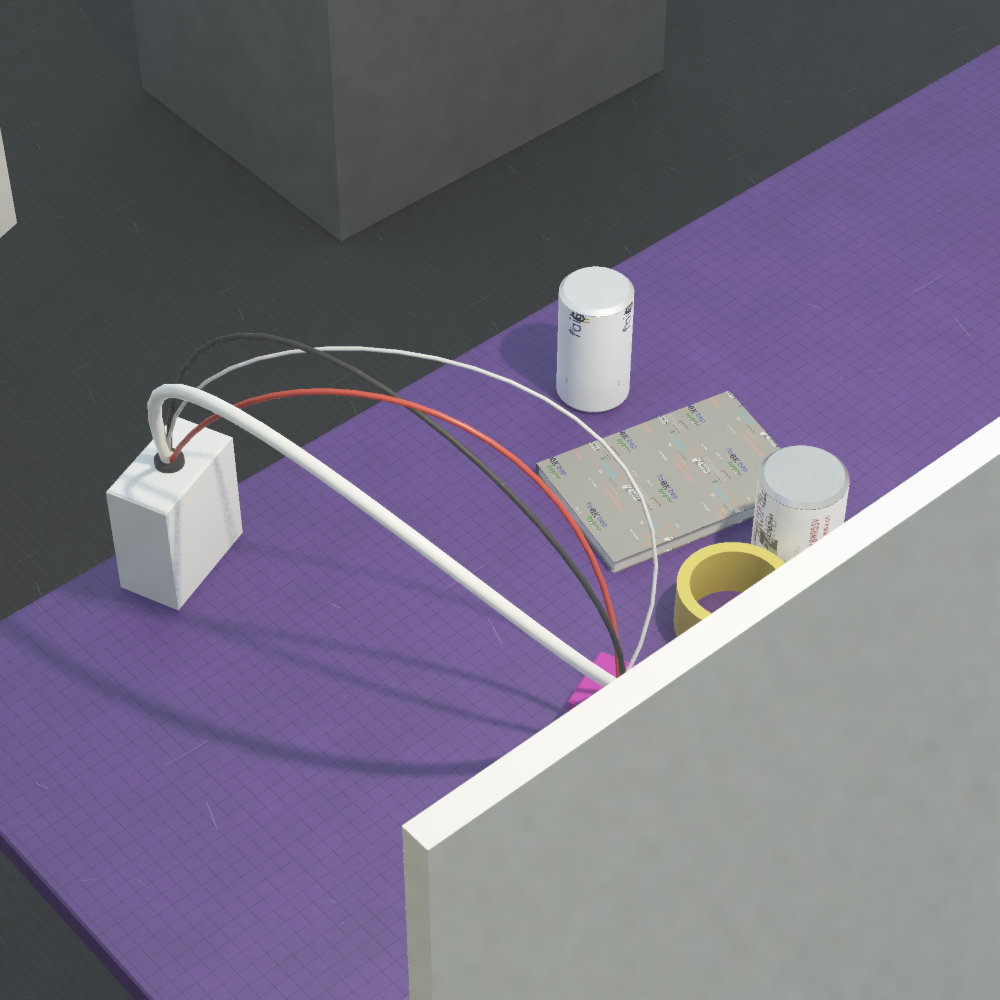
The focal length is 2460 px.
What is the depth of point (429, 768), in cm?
192.7
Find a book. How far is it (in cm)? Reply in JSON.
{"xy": [673, 475], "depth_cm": 213.6}
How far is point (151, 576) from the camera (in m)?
2.03
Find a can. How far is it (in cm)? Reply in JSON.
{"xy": [594, 339], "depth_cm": 214.5}
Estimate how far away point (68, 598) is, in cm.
205.2
